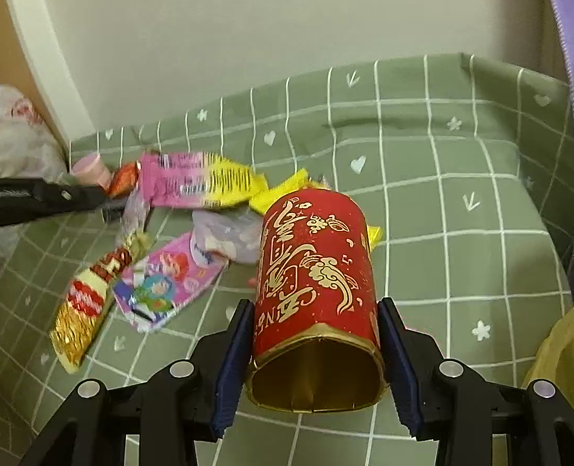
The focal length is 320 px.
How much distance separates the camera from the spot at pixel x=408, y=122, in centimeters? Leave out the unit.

27.0

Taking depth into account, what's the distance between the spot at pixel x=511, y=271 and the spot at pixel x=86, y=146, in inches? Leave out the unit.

22.1

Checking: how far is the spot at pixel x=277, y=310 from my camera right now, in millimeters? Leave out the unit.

101

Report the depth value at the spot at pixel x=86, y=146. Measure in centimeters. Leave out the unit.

42.9

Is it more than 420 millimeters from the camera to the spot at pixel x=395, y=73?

no

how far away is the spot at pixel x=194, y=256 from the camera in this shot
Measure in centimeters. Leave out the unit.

28.6

